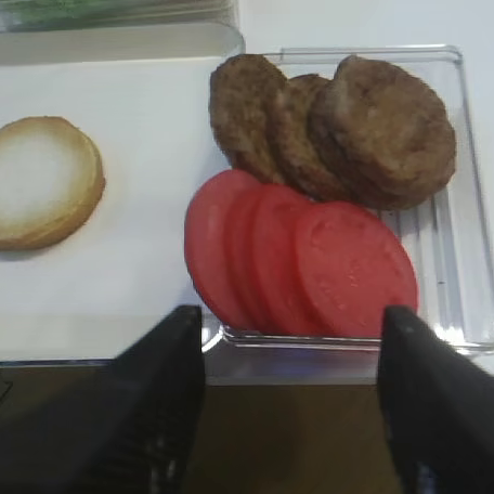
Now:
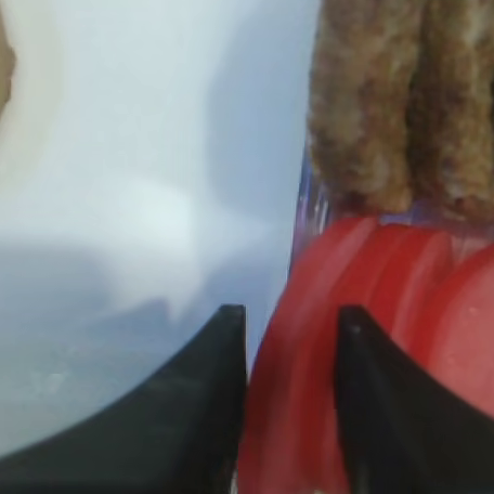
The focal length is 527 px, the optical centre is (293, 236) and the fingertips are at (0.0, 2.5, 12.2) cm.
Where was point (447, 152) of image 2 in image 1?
[282, 142]
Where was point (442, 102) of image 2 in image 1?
[275, 125]
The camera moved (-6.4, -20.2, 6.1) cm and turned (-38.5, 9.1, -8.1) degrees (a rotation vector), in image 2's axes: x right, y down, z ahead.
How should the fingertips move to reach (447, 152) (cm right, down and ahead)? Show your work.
In image 1: (282, 142)
Lens distortion: small
Without the rotation = (282, 142) rotated by (38.5, -9.1, 8.1) degrees = (222, -378)
Disparity in y = -378 - 152 = -530 px
Pixels from centre = -378 - 236 = -614 px
Depth = (focal length * move down - pixels from centre * move ahead) / disparity = (527 * (-20.2) - (-614) * 6.1) / (-530) = (-10645.4 - (-3745.4)) / (-530) = -6900 / (-530) = 13.0 cm
Right of the camera = (x - centre x) * depth / focal length = (447 - 293) * 13.0 / 527 = 3.8 cm
Down from the camera = (y - centre y) * depth / focal length = (152 - 236) * 13.0 / 527 = -2.1 cm
Offset = (right, down, depth) - fingertips = (3.8, -2.1, 13.0) - (0.0, 2.5, 12.2) = (3.8, -4.6, 0.8) cm
Would closing now pinch that exact spot? no
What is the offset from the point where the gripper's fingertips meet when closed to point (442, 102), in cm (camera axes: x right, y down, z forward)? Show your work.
In image 1: (275, 125)
Lens distortion: small
Without the rotation = (275, 125) rotated by (38.5, -9.1, 8.1) degrees = (214, -421)
Disparity in y = -421 - 102 = -523 px
Pixels from centre = -421 - 236 = -657 px
Depth = (focal length * move down - pixels from centre * move ahead) / disparity = (527 * (-20.2) - (-657) * 6.1) / (-523) = (-10645.4 - (-4007.7)) / (-523) = -6637.7 / (-523) = 12.7 cm
Right of the camera = (x - centre x) * depth / focal length = (442 - 293) * 12.7 / 527 = 3.6 cm
Down from the camera = (y - centre y) * depth / focal length = (102 - 236) * 12.7 / 527 = -3.2 cm
Offset = (right, down, depth) - fingertips = (3.6, -3.2, 12.7) - (0.0, 2.5, 12.2) = (3.6, -5.7, 0.5) cm
Would closing now pinch that exact spot? no
